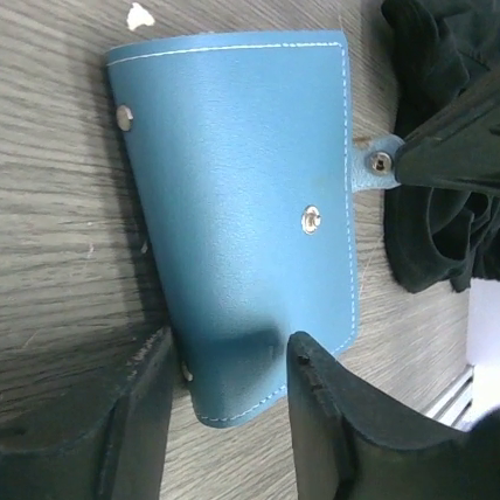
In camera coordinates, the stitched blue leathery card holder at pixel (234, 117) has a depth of five inches.
